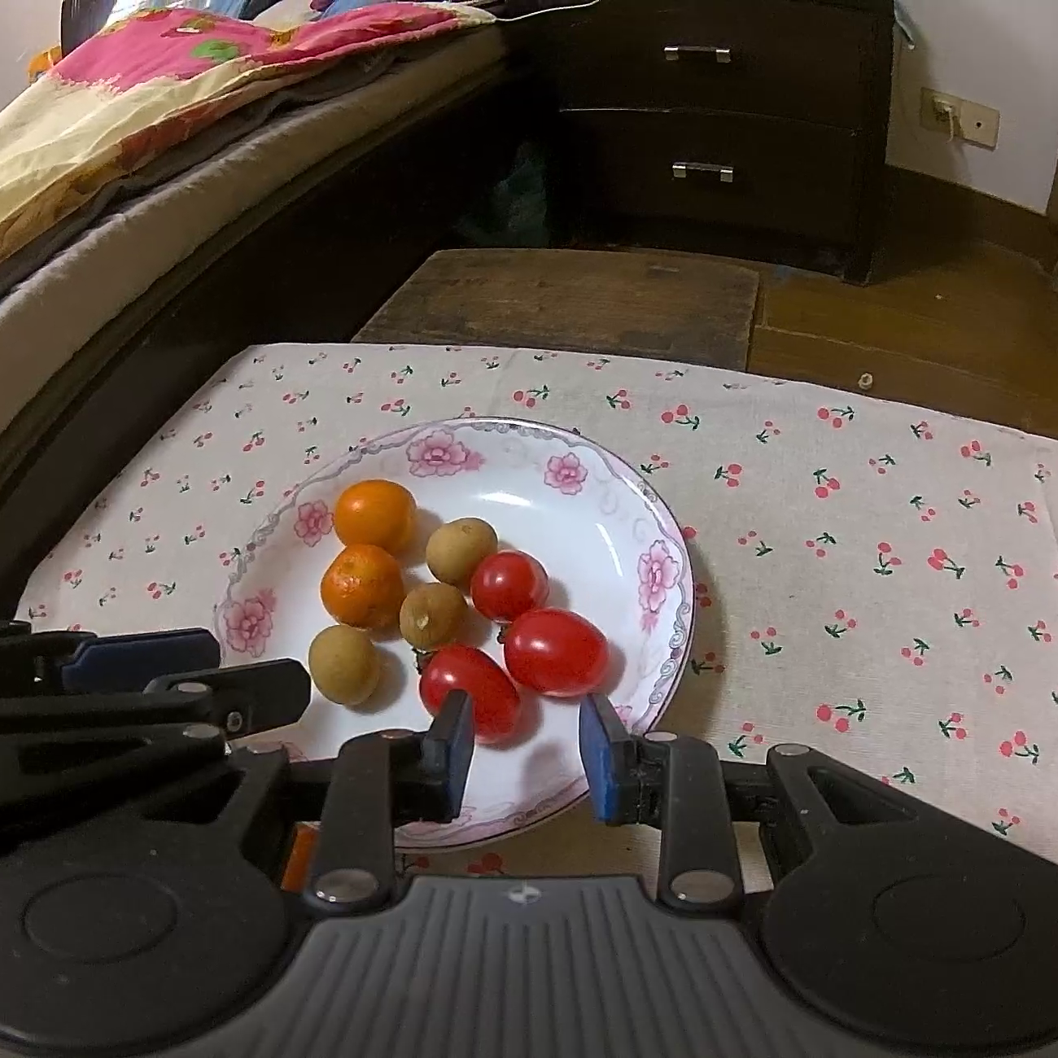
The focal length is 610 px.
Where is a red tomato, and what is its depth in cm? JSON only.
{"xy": [556, 652], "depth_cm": 19.8}
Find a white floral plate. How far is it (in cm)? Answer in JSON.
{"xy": [556, 497], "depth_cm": 25.9}
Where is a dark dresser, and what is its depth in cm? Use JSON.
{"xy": [719, 126], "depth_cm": 67.8}
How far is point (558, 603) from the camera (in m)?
0.235
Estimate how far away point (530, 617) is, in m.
0.206
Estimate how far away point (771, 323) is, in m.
0.764
